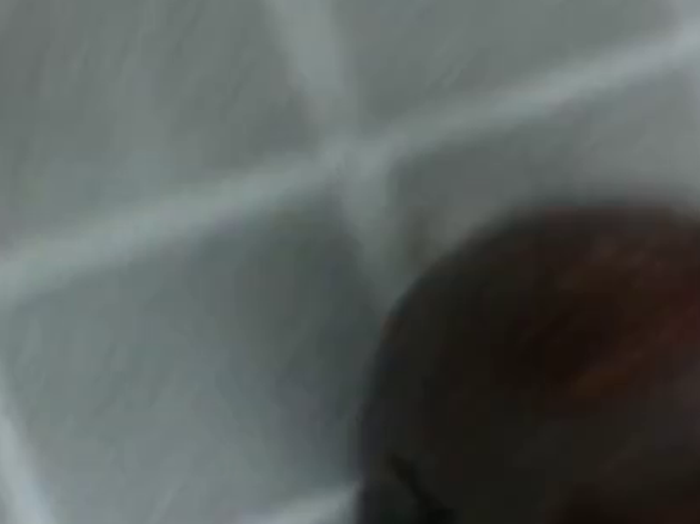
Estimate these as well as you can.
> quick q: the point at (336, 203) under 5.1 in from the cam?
no
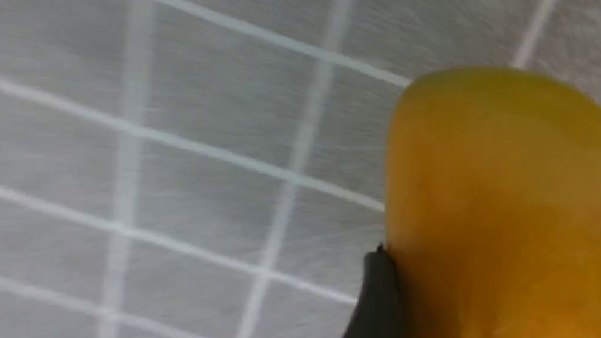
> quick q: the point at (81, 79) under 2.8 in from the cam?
no
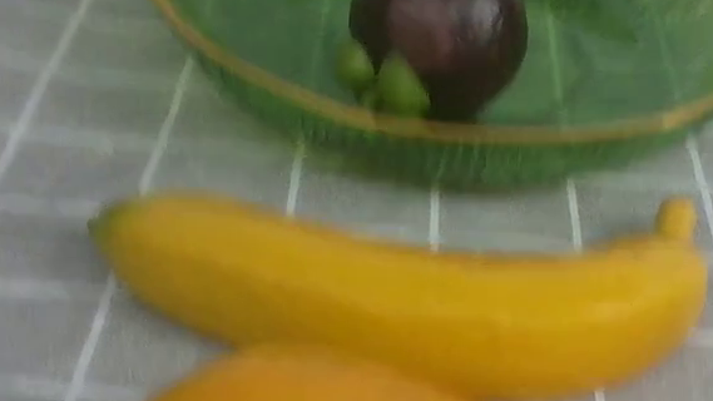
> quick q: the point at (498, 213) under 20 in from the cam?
yes
